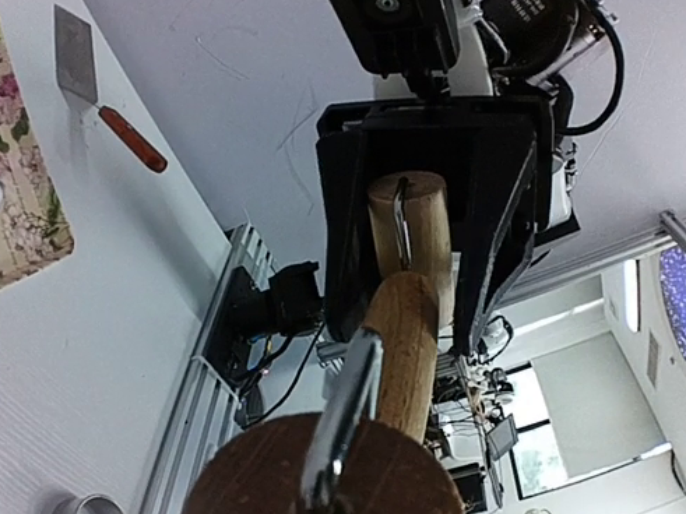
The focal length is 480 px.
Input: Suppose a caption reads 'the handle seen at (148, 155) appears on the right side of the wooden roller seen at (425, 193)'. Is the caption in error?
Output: yes
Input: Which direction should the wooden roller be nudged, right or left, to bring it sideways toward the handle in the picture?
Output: left
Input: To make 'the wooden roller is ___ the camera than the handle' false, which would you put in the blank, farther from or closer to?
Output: farther from
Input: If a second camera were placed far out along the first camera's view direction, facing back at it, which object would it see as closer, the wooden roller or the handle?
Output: the handle
